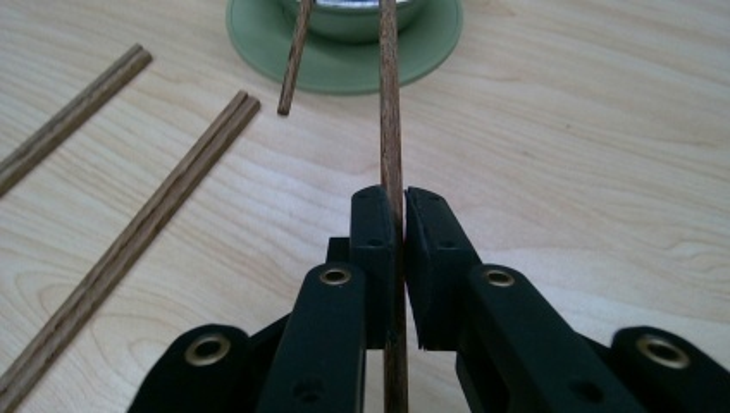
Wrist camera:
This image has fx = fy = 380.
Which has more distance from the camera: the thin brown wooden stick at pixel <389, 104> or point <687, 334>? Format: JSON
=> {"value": "point <687, 334>"}
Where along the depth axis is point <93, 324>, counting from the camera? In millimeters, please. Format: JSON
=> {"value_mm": 159}
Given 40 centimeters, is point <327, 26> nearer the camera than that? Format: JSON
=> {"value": true}
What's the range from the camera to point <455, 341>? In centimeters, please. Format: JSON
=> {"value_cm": 7.9}
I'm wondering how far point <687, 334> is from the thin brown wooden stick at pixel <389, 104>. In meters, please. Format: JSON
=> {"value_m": 0.165}
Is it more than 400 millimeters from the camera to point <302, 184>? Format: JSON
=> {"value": false}
